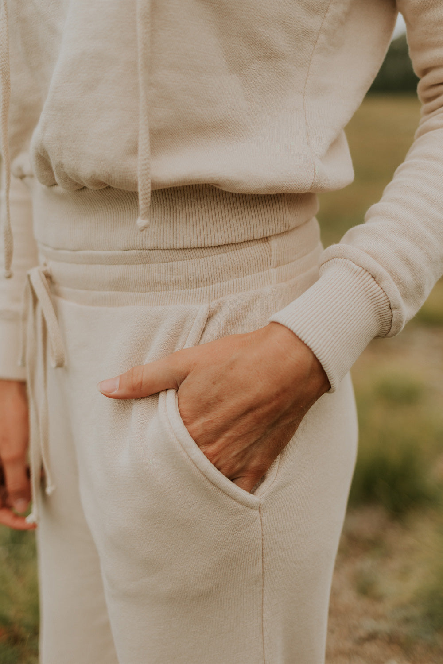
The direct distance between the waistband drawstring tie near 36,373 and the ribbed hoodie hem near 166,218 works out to 25.8 cm.
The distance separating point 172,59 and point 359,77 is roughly 19.9 cm.
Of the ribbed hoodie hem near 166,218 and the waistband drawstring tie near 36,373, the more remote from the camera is the waistband drawstring tie.
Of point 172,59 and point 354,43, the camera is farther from point 354,43.
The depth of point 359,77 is 73.1 cm.
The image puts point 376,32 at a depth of 73.6 cm.
